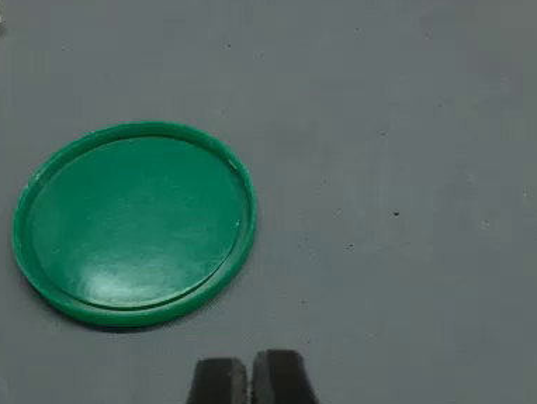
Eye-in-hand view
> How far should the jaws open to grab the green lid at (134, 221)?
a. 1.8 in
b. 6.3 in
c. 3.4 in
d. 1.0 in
c
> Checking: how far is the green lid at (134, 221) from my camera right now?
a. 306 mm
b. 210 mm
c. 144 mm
a
